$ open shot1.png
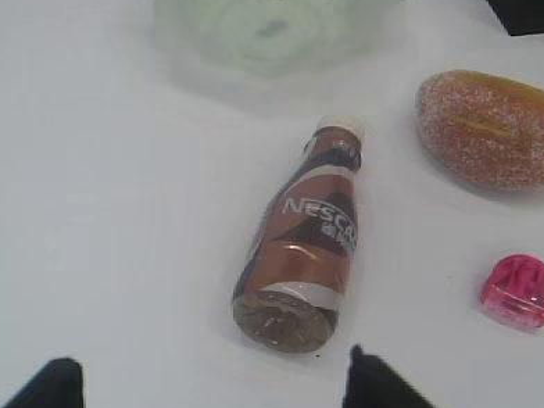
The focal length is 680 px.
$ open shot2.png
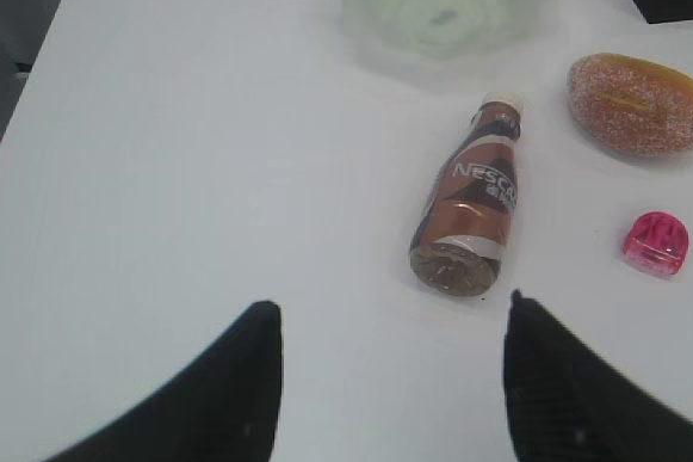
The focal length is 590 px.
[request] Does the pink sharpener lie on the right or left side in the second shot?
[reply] Right
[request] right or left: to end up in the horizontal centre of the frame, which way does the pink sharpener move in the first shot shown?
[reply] Left
